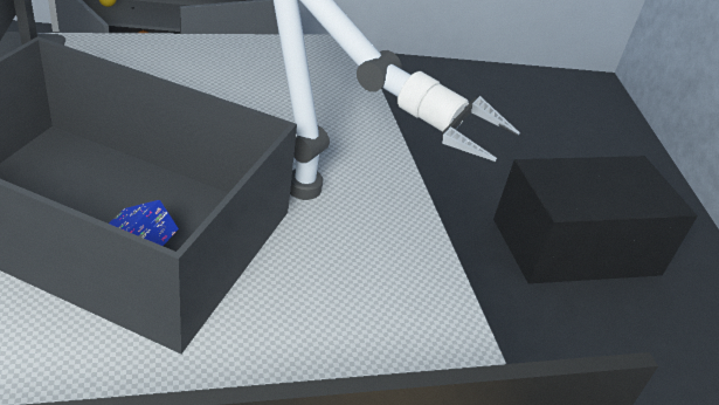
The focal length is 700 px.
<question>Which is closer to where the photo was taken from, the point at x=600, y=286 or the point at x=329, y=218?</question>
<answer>the point at x=329, y=218</answer>
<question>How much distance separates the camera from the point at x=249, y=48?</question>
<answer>1.91 m</answer>
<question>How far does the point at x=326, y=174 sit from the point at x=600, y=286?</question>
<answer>1.63 m</answer>
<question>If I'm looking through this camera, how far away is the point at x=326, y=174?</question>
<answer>1.53 m</answer>
